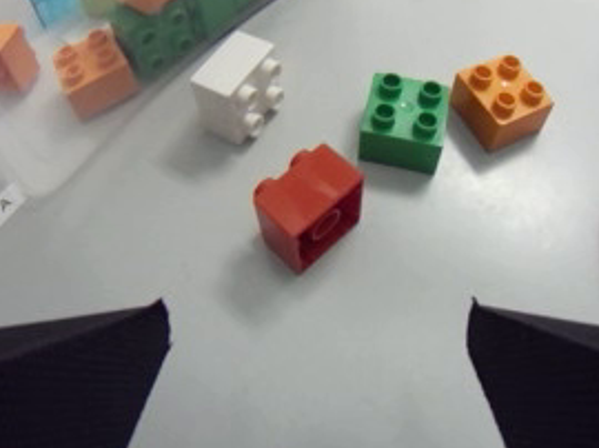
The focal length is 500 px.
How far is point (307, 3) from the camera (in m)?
0.252
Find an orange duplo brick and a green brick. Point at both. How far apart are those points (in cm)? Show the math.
Orange duplo brick: at (502, 103), depth: about 19.2 cm
Green brick: at (409, 103), depth: about 19.0 cm
Gap in the image plane: about 4.0 cm
Depth gap = 19.2 - 19.0 = 0.2 cm
Straight-line distance = sqrt(gap in the image plane^2 + depth gap^2) = sqrt(4.0^2 + 0.2^2) = 4.0 cm
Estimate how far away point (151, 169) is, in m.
0.201
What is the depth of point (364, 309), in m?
0.169
